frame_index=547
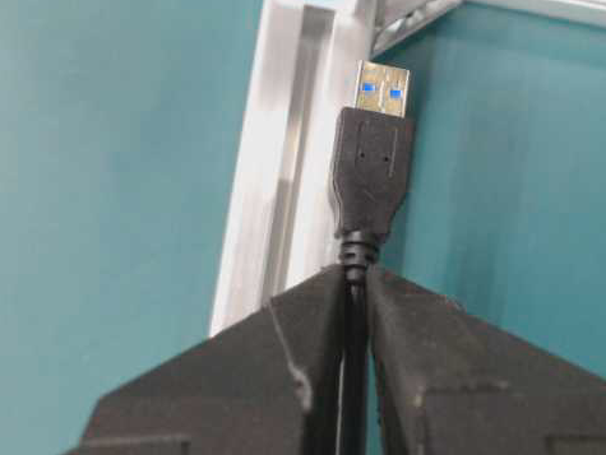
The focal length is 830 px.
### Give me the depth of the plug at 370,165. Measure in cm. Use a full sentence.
The estimated depth of the plug at 370,165 from the camera is 16.3 centimeters.

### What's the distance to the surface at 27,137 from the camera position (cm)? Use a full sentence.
The surface at 27,137 lies at roughly 23.3 centimeters from the camera.

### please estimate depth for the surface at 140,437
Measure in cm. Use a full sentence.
The camera is separated from the surface at 140,437 by 7.4 centimeters.

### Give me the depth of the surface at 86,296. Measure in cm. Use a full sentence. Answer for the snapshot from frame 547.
The camera is separated from the surface at 86,296 by 22.1 centimeters.

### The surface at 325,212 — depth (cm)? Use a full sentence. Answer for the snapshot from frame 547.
In camera coordinates, the surface at 325,212 has a depth of 21.0 centimeters.

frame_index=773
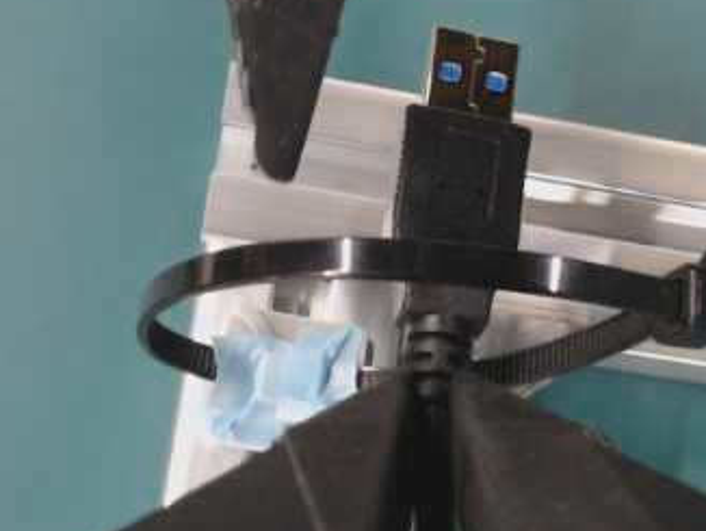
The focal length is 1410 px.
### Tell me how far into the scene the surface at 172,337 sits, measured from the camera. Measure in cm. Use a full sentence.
From where the picture was taken, the surface at 172,337 is about 18.5 centimeters away.

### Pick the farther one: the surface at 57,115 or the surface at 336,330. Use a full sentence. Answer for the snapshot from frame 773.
Comparing the surface at 57,115 with the surface at 336,330, the object at greater depth is the surface at 57,115.

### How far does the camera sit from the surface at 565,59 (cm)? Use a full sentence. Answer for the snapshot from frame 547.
The distance between the lens and the surface at 565,59 is 25.5 centimeters.

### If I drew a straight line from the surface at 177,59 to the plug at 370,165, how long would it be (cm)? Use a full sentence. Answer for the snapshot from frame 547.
The real-world distance between the surface at 177,59 and the plug at 370,165 is approximately 10.2 centimeters.

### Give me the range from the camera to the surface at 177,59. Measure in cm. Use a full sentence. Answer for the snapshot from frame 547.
In camera coordinates, the surface at 177,59 has a depth of 24.4 centimeters.

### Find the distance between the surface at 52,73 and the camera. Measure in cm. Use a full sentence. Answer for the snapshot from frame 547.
The surface at 52,73 has a depth from the camera of 24.0 centimeters.

